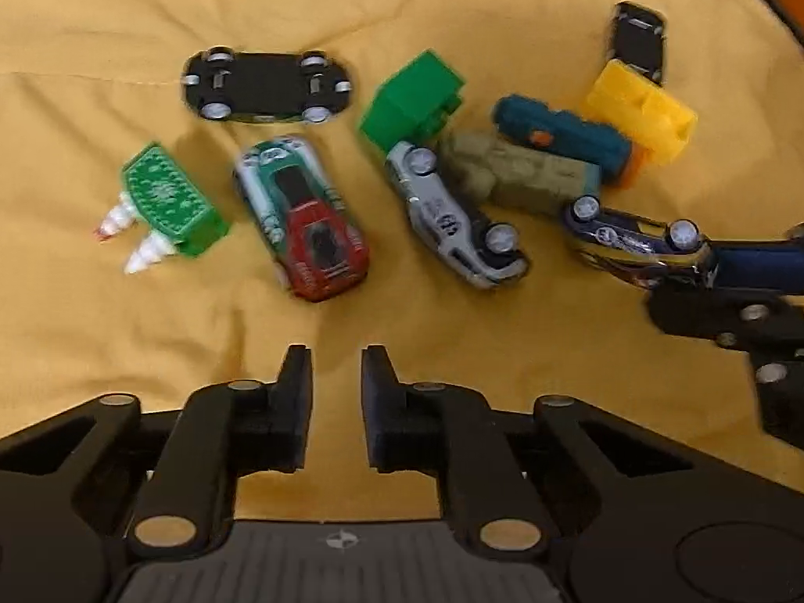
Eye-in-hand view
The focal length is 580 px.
- To pass between the black toy car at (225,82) and the green block at (412,107) without going around either, which side of the green block at (412,107) should the fingers skim past, right or left?
- Left
- Sweeping a vertical line from the image's left edge toward its right, would it reach the black toy car before the green block at (412,107)?
- Yes
